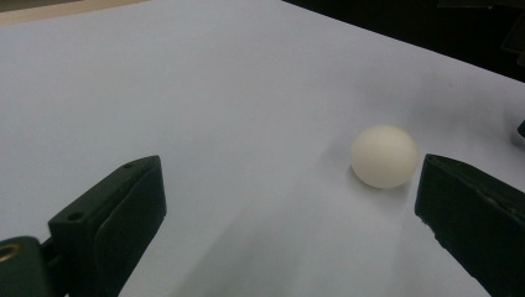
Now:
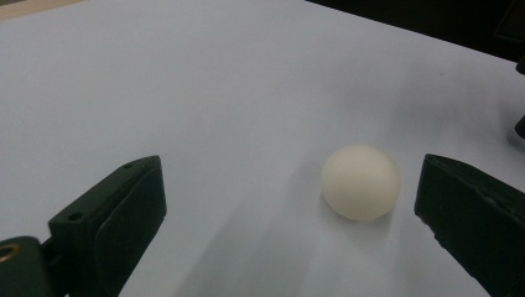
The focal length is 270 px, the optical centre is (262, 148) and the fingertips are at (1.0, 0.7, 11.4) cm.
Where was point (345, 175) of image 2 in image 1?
[374, 147]
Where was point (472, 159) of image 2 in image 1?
[478, 156]
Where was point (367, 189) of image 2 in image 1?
[391, 159]
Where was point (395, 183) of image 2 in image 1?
[415, 157]
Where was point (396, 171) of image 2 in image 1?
[416, 147]
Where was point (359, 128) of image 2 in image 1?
[379, 122]
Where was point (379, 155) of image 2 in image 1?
[402, 133]
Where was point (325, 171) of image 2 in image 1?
[355, 146]
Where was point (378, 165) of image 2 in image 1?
[401, 140]
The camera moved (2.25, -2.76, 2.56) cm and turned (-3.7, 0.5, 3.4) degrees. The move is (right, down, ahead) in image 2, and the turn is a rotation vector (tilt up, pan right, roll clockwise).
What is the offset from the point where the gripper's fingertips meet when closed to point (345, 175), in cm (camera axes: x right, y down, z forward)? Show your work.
Match in image 1: (374, 147)
Lens distortion: small
Corrected for the turn = (374, 147) rotated by (3.7, -0.5, -3.4) degrees = (371, 123)
Disparity in y = 123 − 175 = -52 px
Pixels from centre = 123 − 148 = -25 px
Depth = (focal length × move down − pixels from centre × move ahead) ÷ disparity = (270 × (-2.76) − (-25) × 2.56) ÷ (-52) = (-745.2 − (-64)) ÷ (-52) = -681.2 ÷ (-52) = 13.1 cm
Right of the camera = (x − centre x) × depth ÷ focal length = (345 − 262) × 13.1 ÷ 270 = 4.0 cm
Down from the camera = (y − centre y) × depth ÷ focal length = (175 − 148) × 13.1 ÷ 270 = 1.3 cm
From the fingertips = (right, down, depth) − fingertips = (4.0, 1.3, 13.1) − (1.0, 0.7, 11.4) = (3.0, 0.6, 1.7) cm
Between the fingers? maybe
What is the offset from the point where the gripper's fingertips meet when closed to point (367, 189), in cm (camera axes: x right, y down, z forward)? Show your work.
Match in image 1: (391, 159)
Lens distortion: small
Corrected for the turn = (391, 159) rotated by (3.7, -0.5, -3.4) degrees = (388, 134)
Disparity in y = 134 − 189 = -55 px
Pixels from centre = 134 − 148 = -14 px
Depth = (focal length × move down − pixels from centre × move ahead) ÷ disparity = (270 × (-2.76) − (-14) × 2.56) ÷ (-55) = (-745.2 − (-35.84)) ÷ (-55) = -709.36 ÷ (-55) = 12.9 cm
Right of the camera = (x − centre x) × depth ÷ focal length = (367 − 262) × 12.9 ÷ 270 = 5.0 cm
Down from the camera = (y − centre y) × depth ÷ focal length = (189 − 148) × 12.9 ÷ 270 = 2.0 cm
From the fingertips = (right, down, depth) − fingertips = (5.0, 2.0, 12.9) − (1.0, 0.7, 11.4) = (4.0, 1.3, 1.5) cm
Between the fingers? maybe
